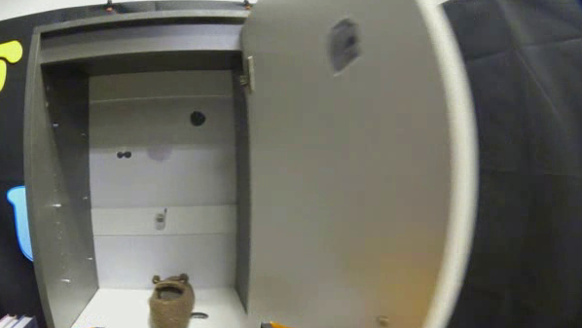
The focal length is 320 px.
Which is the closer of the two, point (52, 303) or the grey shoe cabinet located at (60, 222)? Point (52, 303), by the look of it.
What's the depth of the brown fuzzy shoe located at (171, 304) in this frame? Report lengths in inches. Somewhere near 18.9 in.
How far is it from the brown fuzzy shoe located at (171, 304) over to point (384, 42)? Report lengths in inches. Close to 21.3 in.
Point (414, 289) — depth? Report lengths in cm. 15.0 cm or so.
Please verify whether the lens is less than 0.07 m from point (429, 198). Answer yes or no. No
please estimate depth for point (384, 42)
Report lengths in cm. It's roughly 17.5 cm from the lens.
